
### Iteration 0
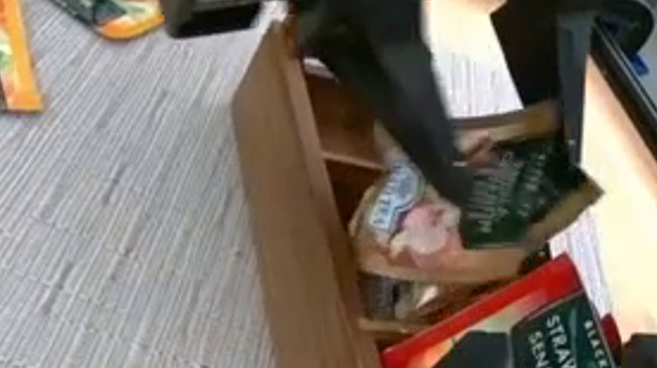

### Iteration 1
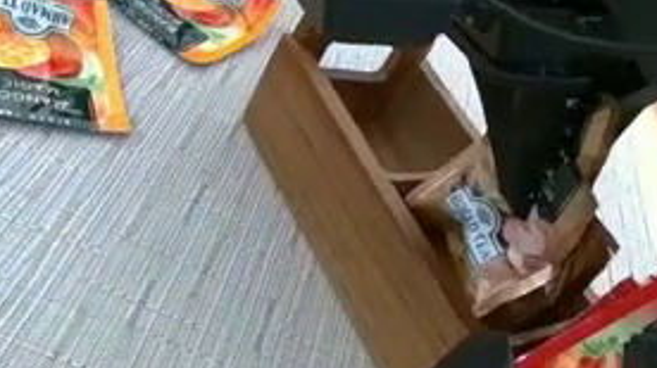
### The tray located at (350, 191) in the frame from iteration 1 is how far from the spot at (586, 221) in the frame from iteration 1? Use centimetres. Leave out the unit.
9.3

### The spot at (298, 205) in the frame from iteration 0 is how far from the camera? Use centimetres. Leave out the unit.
28.5

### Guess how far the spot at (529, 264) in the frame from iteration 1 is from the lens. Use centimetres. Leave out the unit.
25.3

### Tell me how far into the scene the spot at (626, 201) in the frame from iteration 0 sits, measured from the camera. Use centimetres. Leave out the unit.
50.0

